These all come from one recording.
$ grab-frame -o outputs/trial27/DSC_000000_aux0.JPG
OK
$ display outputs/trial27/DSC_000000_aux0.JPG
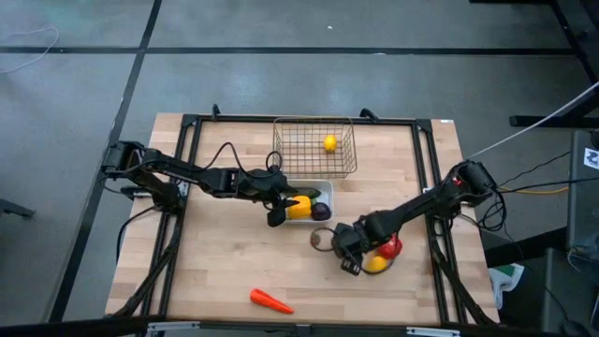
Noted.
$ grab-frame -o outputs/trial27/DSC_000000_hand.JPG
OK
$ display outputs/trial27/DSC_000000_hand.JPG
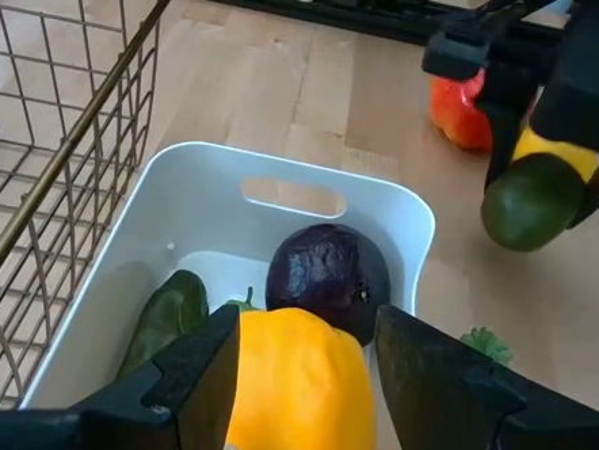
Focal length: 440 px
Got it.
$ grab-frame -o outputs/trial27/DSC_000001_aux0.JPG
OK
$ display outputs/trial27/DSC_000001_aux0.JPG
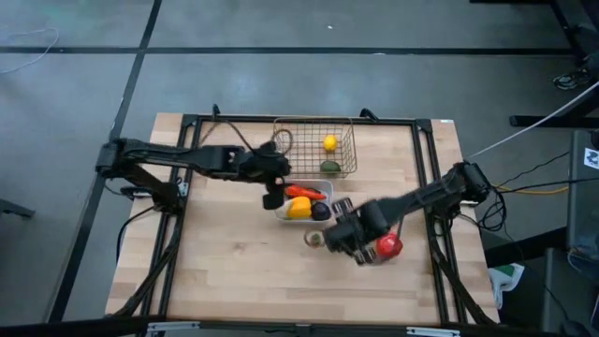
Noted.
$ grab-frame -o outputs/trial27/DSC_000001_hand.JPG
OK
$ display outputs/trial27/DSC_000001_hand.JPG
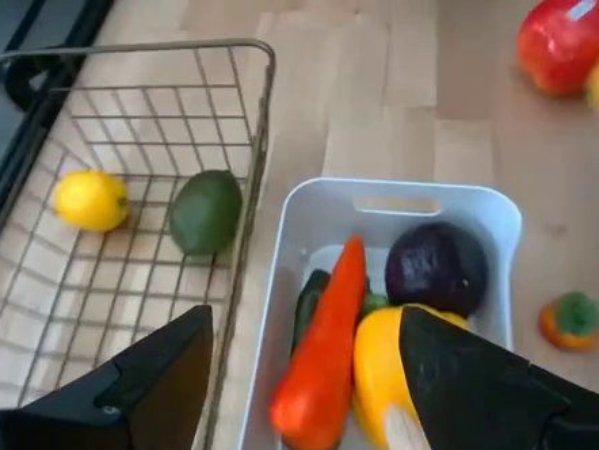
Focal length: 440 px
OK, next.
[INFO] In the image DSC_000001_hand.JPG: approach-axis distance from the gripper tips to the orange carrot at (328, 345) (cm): 11.6
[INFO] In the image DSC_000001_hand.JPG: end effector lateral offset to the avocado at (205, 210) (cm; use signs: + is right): -5.9
